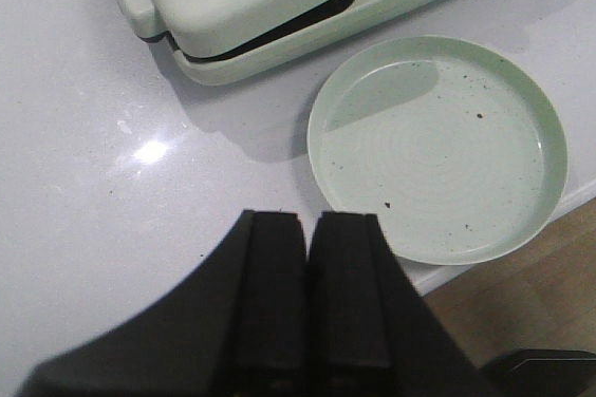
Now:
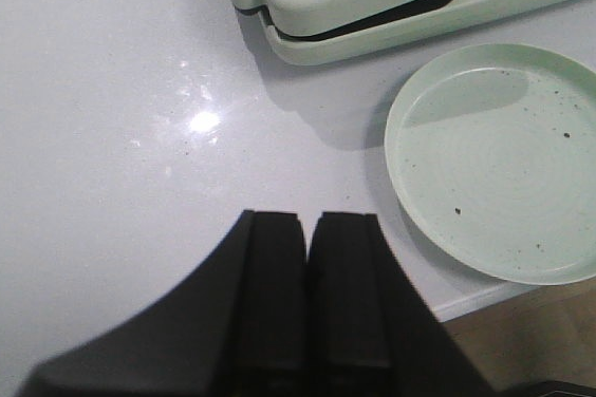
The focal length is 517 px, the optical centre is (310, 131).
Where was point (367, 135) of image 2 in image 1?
[291, 145]
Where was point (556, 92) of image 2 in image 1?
[465, 76]
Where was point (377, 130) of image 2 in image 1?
[301, 138]
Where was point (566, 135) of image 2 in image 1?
[479, 116]
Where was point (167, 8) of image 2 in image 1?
[74, 46]
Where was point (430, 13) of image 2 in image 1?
[334, 17]
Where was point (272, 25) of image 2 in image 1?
[178, 50]
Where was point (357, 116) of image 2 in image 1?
[281, 127]
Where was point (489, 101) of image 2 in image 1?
[404, 94]
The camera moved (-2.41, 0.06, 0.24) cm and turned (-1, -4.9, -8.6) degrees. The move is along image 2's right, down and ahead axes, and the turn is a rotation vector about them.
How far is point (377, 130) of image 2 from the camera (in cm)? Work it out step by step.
Same point in image 1: (301, 138)
Lens distortion: small
Without the rotation = (301, 138) rotated by (1, 4.9, 8.6) degrees = (345, 131)
Parallax in x = 345 − 377 = -32 px
Pixels from centre = 345 − 310 = 35 px
Depth = (focal length × move right − pixels from centre × move ahead) / parallax = (517 × (-2.41) − 35 × 0.24) / (-32) = (-1245.97 − 8.4) / (-32) = -1254.37 / (-32) = 39.2 cm
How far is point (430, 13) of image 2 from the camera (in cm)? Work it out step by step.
Same point in image 1: (334, 17)
Lens distortion: small
Without the rotation = (334, 17) rotated by (1, 4.9, 8.6) degrees = (396, 15)
Parallax in x = 396 − 430 = -34 px
Pixels from centre = 396 − 310 = 86 px
Depth = (focal length × move right − pixels from centre × move ahead) / parallax = (517 × (-2.41) − 86 × 0.24) / (-34) = (-1245.97 − 20.64) / (-34) = -1266.61 / (-34) = 37.3 cm
